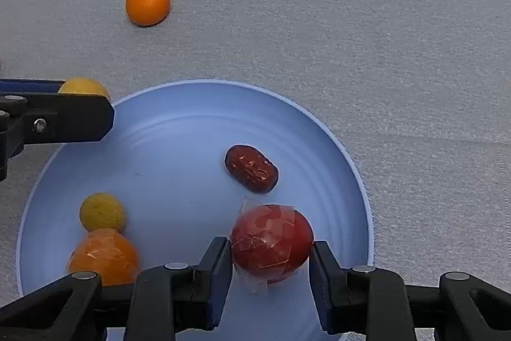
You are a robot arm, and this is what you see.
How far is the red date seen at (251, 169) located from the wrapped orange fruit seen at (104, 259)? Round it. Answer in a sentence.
Measured point to point, the red date seen at (251, 169) and the wrapped orange fruit seen at (104, 259) are 10 cm apart.
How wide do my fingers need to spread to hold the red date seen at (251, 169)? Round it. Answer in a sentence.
The true width of the red date seen at (251, 169) is 2 cm.
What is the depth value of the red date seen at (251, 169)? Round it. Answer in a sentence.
The red date seen at (251, 169) sits 24 cm from the camera.
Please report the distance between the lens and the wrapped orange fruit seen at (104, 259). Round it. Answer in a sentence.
The range from the camera to the wrapped orange fruit seen at (104, 259) is 20 cm.
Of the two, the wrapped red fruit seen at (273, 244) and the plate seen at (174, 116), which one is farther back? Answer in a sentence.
As for the wrapped red fruit seen at (273, 244) and the plate seen at (174, 116), the farther away is the plate.
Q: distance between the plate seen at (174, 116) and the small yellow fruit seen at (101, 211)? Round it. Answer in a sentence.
distance from the plate seen at (174, 116) to the small yellow fruit seen at (101, 211) is roughly 8 cm
